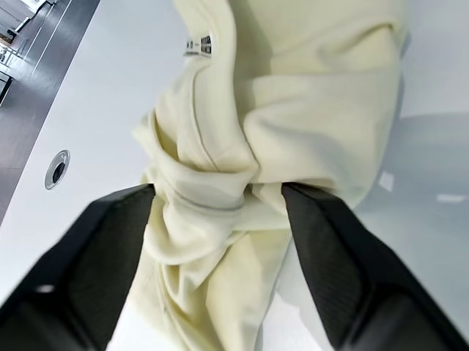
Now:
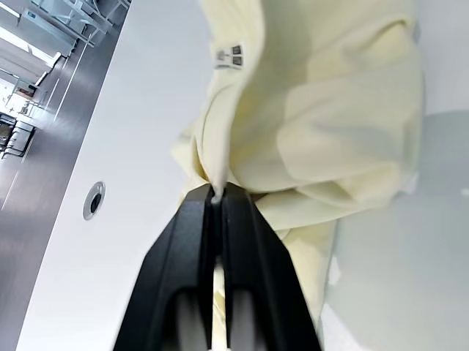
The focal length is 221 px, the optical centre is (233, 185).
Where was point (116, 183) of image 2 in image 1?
[81, 155]
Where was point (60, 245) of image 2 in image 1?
[19, 212]
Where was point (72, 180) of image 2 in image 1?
[38, 144]
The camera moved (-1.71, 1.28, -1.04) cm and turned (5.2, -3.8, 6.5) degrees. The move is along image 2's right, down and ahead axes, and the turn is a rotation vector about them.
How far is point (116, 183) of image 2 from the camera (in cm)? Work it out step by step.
Match in image 1: (81, 155)
Lens distortion: small
Corrected for the turn = (81, 155) rotated by (-5.2, 3.8, -6.5) degrees = (101, 192)
Shift in x = 101 − 116 = -15 px
Pixels from centre = 101 − 233 = -132 px
Depth = (focal length × move right − pixels from centre × move ahead) ÷ shift = (221 × (-1.71) − (-132) × (-1.04)) ÷ (-15) = (-377.91 − 137.28) ÷ (-15) = -515.19 ÷ (-15) = 34.3 cm
